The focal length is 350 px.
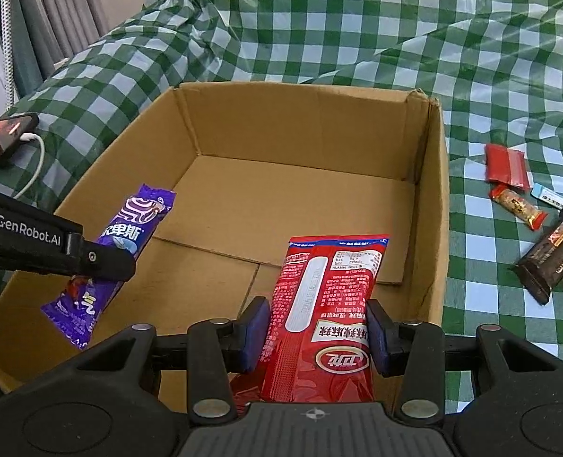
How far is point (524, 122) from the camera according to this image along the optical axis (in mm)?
389

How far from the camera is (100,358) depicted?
3.02 inches

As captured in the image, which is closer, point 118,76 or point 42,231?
point 42,231

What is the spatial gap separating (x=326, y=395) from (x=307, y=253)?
0.271 ft

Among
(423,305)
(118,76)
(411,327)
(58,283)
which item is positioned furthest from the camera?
(118,76)

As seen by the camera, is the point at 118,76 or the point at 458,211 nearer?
the point at 458,211

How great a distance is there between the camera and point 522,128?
1.272 feet

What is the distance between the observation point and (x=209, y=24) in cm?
52.7

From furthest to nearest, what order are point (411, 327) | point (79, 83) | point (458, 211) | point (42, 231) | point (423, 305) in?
point (79, 83) > point (458, 211) > point (423, 305) > point (42, 231) > point (411, 327)

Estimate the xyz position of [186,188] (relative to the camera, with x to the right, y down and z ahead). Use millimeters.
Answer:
(-106, -43, 382)

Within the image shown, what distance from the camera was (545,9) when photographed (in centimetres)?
33.7

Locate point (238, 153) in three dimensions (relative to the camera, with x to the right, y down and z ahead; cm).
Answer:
(-5.1, -8.5, 39.8)

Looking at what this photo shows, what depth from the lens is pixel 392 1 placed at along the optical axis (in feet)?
1.456

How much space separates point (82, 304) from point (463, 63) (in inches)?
20.41

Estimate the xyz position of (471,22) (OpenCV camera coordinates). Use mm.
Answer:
(264, -296, 389)

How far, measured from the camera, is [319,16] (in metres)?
0.494

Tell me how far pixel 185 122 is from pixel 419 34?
0.365 meters

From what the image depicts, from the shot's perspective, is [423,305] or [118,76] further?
[118,76]

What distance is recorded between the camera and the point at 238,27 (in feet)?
1.760

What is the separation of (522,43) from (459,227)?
12.52 inches

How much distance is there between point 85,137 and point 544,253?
0.505 m

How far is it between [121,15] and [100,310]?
972 millimetres

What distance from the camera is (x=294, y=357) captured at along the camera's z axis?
0.120 meters
